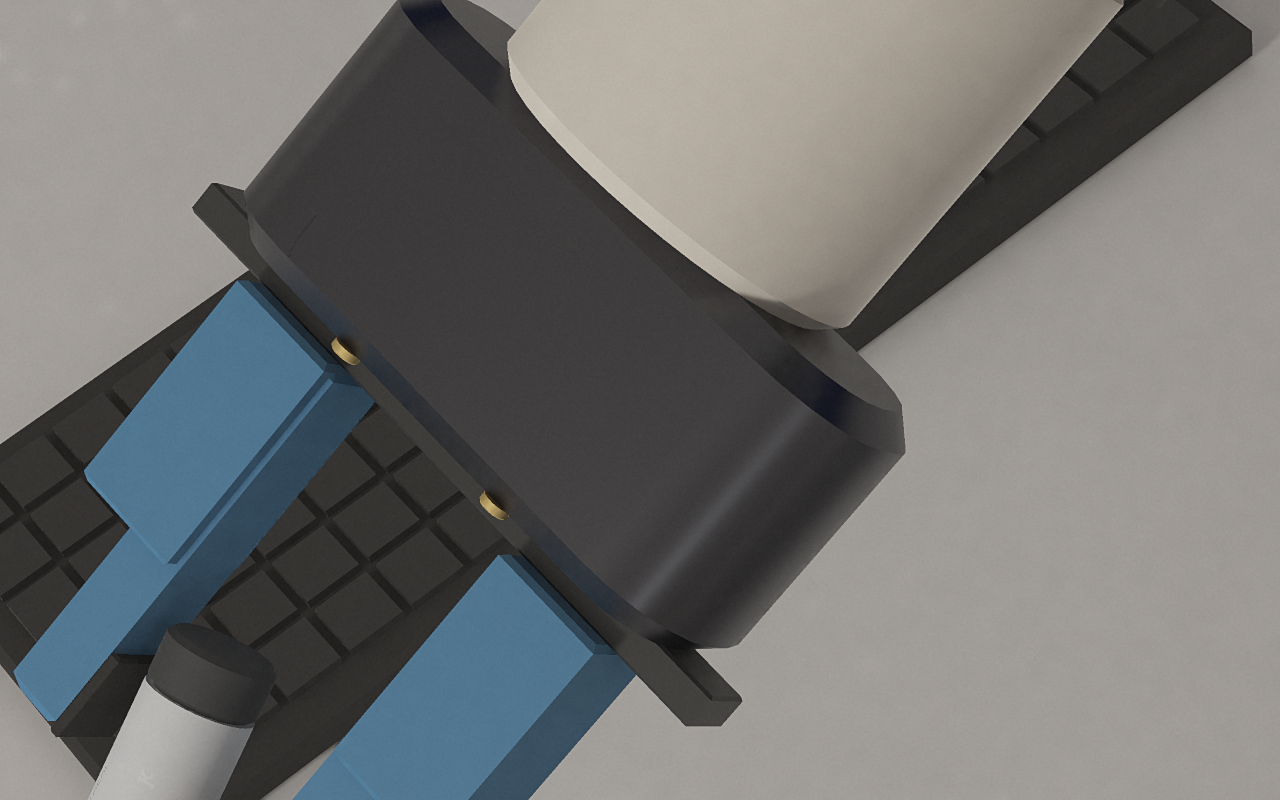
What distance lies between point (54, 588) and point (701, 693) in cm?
40.9

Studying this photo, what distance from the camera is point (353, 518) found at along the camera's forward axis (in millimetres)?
871

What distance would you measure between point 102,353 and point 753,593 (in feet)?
1.548

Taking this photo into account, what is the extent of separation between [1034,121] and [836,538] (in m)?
0.129

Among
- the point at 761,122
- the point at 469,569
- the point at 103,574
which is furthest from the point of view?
the point at 469,569

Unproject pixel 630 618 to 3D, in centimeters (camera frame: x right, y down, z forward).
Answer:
(-0.1, 3.1, 49.2)

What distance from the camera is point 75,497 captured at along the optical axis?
88.9 centimetres

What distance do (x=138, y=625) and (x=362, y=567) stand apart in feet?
1.088

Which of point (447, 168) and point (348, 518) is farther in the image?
point (348, 518)

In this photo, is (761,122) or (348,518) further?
(348,518)

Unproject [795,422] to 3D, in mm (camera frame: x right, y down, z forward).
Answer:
(22, 3, 481)

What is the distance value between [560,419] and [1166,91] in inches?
17.94

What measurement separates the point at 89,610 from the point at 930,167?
0.151m

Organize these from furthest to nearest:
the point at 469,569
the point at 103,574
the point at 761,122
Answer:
the point at 469,569
the point at 103,574
the point at 761,122

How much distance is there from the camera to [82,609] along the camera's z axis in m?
0.537

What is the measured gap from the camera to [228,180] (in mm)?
966

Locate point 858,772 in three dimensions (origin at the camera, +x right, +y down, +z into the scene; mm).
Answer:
(52, 89, 826)

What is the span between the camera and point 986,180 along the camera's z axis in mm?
905

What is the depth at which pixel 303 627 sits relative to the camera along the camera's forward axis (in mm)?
855

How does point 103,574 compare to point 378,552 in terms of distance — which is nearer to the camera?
point 103,574

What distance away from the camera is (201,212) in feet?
1.762

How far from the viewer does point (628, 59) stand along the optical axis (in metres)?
0.480

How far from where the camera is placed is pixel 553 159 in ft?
1.629
